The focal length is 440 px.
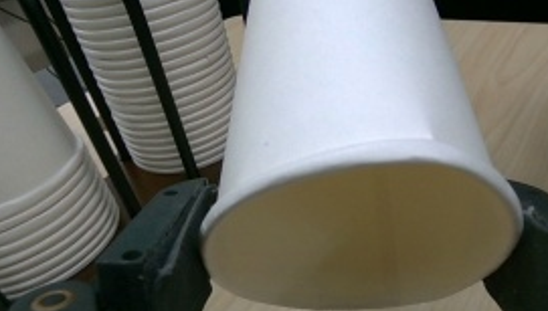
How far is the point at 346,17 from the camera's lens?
7.9 cm

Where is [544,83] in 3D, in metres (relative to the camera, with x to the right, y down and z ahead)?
(0.189, -0.050, 0.292)

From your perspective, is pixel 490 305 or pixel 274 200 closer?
pixel 274 200

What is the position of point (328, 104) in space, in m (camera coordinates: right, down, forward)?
(0.008, -0.008, 0.067)

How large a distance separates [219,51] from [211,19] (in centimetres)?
1.7

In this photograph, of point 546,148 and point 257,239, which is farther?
point 546,148

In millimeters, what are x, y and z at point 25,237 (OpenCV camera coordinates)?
(-99, 33, 182)

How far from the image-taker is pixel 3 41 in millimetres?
175

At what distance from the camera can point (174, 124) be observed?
22.0 centimetres

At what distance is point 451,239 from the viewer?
73 millimetres

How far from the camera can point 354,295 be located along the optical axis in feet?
0.295

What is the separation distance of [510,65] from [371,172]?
0.320 m

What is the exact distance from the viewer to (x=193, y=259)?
0.260ft

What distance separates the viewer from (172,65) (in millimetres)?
221

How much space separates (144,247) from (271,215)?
21mm

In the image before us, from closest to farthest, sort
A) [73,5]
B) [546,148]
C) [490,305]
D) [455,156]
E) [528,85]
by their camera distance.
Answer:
[455,156] → [490,305] → [73,5] → [546,148] → [528,85]

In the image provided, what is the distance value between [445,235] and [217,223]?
39mm

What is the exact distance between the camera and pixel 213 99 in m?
0.242

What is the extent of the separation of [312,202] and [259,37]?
3.9 centimetres

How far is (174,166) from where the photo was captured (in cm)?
25.0

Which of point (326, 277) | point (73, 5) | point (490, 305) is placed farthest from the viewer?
point (73, 5)

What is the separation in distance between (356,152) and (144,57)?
0.162 meters

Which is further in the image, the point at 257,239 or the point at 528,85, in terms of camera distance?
the point at 528,85
